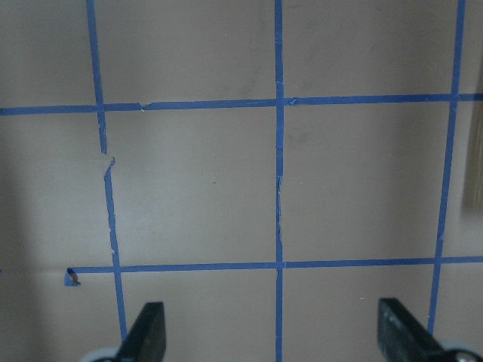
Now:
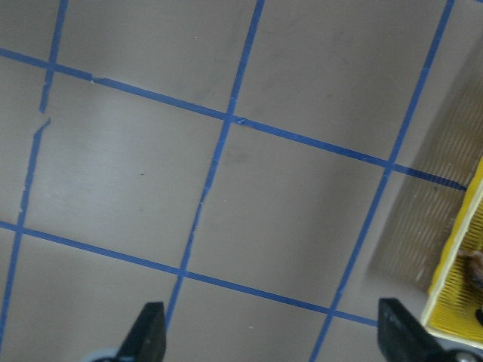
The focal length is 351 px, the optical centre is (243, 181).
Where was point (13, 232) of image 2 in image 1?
[112, 274]
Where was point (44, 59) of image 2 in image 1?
[92, 103]
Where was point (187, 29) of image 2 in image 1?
[216, 30]
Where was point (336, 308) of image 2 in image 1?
[442, 255]
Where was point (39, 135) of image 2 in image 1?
[109, 176]
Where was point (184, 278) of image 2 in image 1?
[284, 270]
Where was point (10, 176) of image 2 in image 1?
[93, 223]
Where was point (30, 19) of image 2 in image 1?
[69, 70]
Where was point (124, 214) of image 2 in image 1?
[208, 226]
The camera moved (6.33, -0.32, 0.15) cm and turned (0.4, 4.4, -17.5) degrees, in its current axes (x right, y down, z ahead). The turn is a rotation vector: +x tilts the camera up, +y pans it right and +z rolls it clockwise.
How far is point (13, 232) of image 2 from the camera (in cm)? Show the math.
Same point in image 1: (112, 274)
Lens distortion: small
With the camera's turn undone = (112, 274) rotated by (-0.4, -4.4, 17.5) degrees = (57, 230)
Parallax in x = 57 - 13 = 44 px
Pixels from centre = 57 - 243 = -186 px
Depth = (focal length * move right - pixels from centre * move ahead) / parallax = (351 * 6.33 - (-186) * 0.15) / 44 = (2221.83 - (-27.9)) / 44 = 2249.73 / 44 = 51.1 cm
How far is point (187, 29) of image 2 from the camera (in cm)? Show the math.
Same point in image 1: (216, 30)
Lens distortion: small
With the camera's turn undone = (216, 30) rotated by (-0.4, -4.4, 17.5) degrees = (236, 27)
Parallax in x = 236 - 187 = 49 px
Pixels from centre = 236 - 243 = -7 px
Depth = (focal length * move right - pixels from centre * move ahead) / parallax = (351 * 6.33 - (-7) * 0.15) / 49 = (2221.83 - (-1.05)) / 49 = 2222.88 / 49 = 45.4 cm
